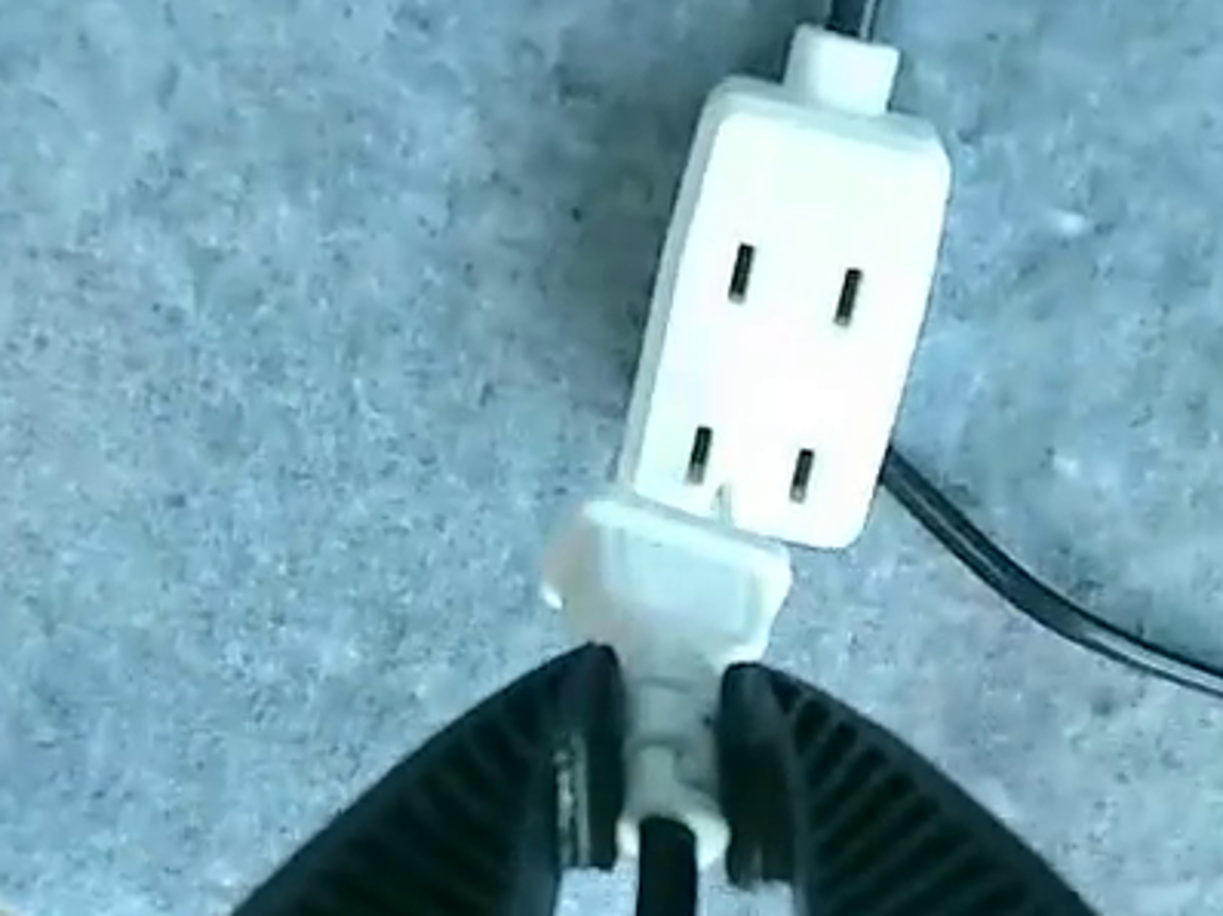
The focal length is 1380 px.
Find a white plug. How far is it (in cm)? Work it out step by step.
Pixel: (800, 262)
Edge pixels: (664, 249), (923, 316)
Apparent span = √((923 - 664)² + (316 - 249)²) = 268 px
Actual span ≈ 2.9 cm
Depth = focal length × actual span / apparent span = 1380 × 2.9 / 268 = 14.9 cm
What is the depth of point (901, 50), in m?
0.16
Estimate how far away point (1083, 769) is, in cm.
19.7
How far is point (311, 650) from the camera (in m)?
0.19
